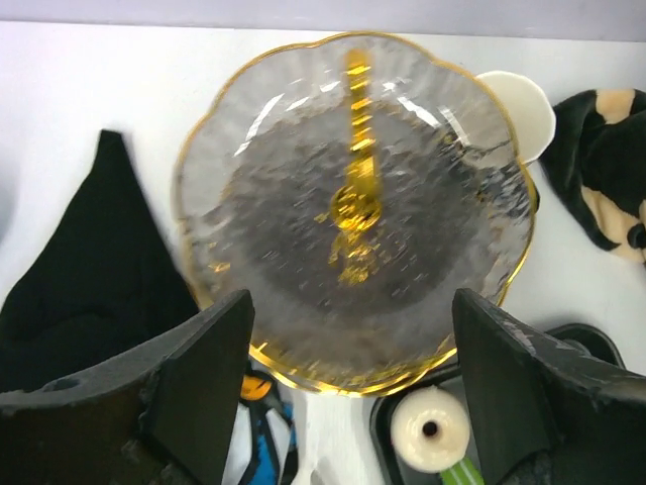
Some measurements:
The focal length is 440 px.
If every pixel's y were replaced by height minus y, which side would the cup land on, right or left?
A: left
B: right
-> B
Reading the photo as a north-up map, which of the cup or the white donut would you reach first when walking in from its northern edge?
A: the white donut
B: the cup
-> B
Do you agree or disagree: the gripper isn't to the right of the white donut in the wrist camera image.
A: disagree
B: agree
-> B
